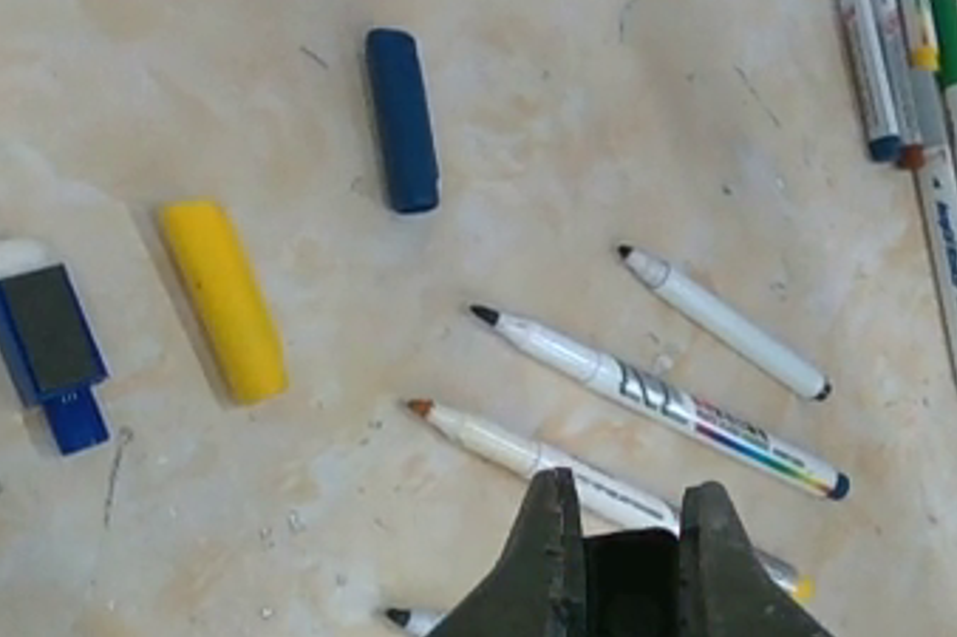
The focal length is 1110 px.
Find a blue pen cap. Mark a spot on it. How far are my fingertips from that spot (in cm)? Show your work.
Where the fingertips would meet: at (644, 509), depth ≈ 14.9 cm
Blue pen cap: at (392, 60), depth ≈ 25.5 cm
Ahead = object depth - fingertip depth = 25.5 - 14.9 = 10.6 cm
Right of the fingertips ≈ -5.8 cm
Down from the fingertips ≈ -9.0 cm
Distance = sqrt(ahead^2 + right^2 + down^2) = sqrt(10.6^2 + (-5.8)^2 + (-9.0)^2) = 15.1 cm
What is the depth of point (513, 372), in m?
0.273
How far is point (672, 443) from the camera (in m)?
0.304
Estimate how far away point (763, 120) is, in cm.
35.5
